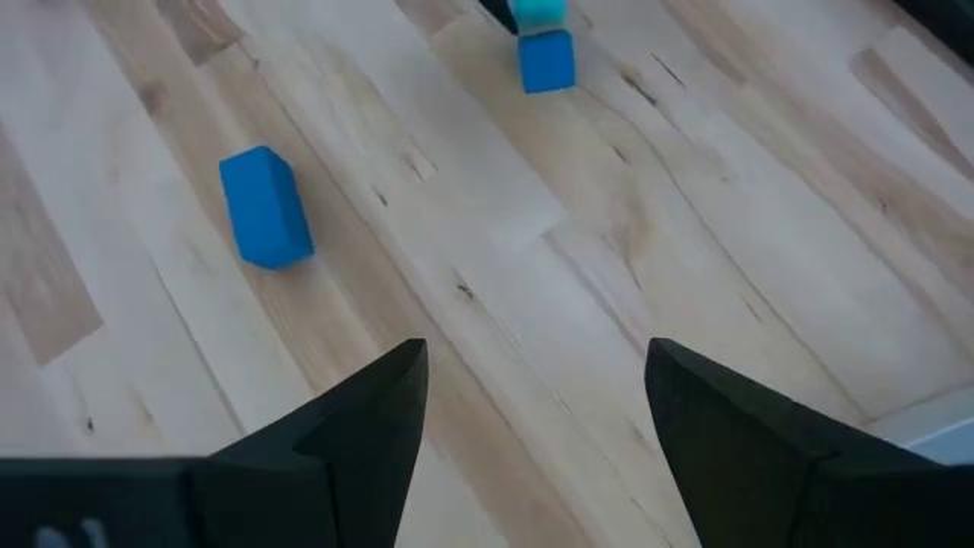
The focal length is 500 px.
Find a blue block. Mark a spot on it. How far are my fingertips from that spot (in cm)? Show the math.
Where the fingertips would meet: pixel (541, 365), depth ≈ 10.9 cm
Blue block: pixel (271, 235), depth ≈ 26.5 cm
Forward = object depth − fingertip depth = 26.5 − 10.9 = 15.6 cm
Right of the fingertips ≈ -13.0 cm
Down from the fingertips ≈ -4.3 cm
Distance = √(forward² + right² + down²) = √(15.6² + (-13.0)² + (-4.3)²) = 20.8 cm
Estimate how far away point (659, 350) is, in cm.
10.1
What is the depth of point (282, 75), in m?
0.319
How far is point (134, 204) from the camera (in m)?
0.311
